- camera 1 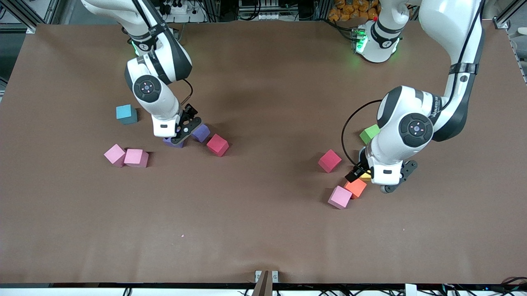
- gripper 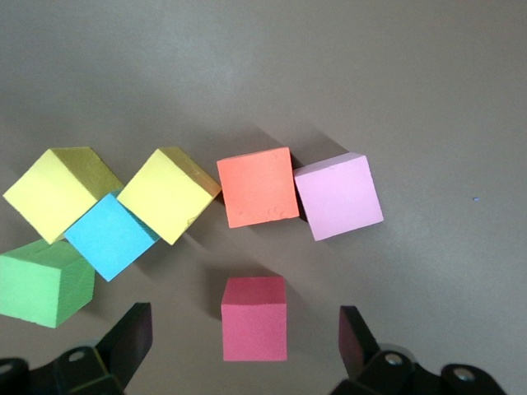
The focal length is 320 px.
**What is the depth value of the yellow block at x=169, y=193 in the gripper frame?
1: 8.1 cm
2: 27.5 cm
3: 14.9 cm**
2: 27.5 cm

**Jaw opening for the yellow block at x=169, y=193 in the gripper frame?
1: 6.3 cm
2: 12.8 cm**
1: 6.3 cm

